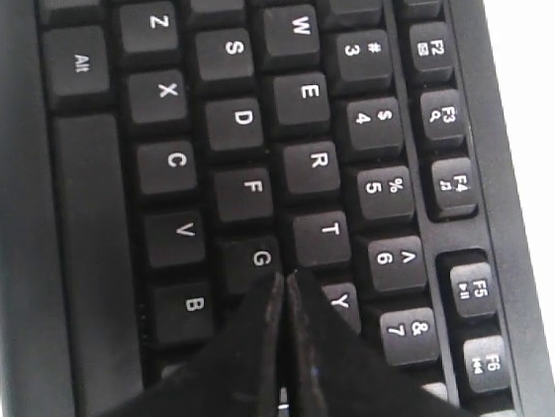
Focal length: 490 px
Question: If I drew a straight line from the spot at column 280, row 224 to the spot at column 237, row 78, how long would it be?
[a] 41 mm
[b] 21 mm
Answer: a

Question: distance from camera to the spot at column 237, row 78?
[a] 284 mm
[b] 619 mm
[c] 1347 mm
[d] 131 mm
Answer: d

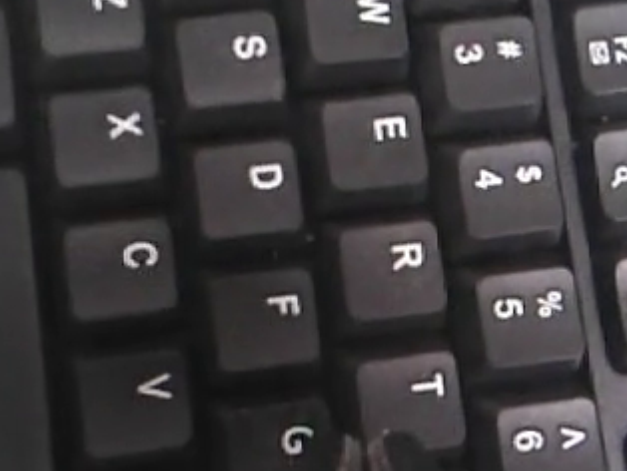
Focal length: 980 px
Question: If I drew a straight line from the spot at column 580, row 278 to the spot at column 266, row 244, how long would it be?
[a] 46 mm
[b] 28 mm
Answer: a

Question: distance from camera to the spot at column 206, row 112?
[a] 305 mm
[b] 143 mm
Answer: b

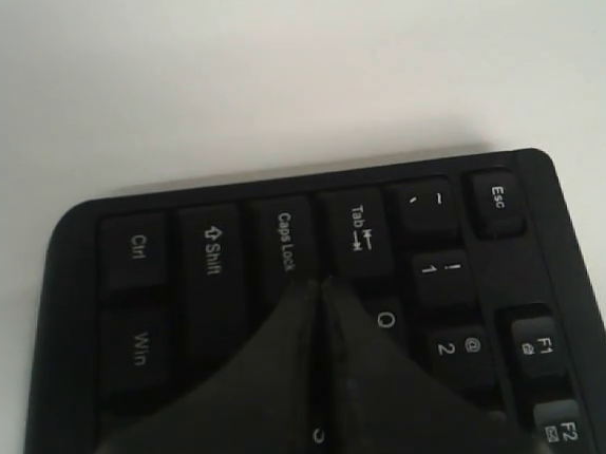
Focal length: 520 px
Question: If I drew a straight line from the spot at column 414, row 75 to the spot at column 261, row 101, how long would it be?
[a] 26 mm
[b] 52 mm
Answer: b

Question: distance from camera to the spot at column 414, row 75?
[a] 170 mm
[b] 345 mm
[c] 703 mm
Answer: a

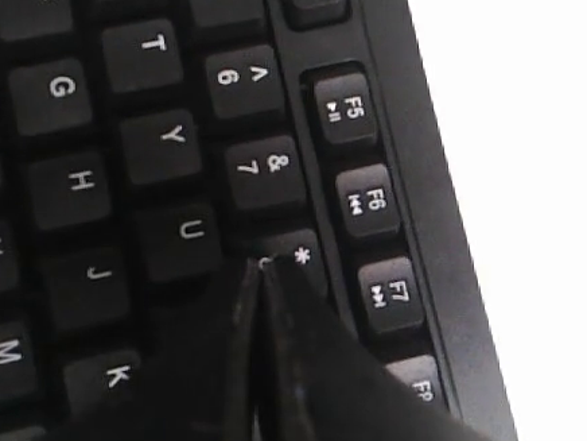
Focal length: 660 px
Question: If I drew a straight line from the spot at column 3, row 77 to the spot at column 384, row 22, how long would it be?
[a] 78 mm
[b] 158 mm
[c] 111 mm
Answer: a

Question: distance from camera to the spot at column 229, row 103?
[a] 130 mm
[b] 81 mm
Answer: a

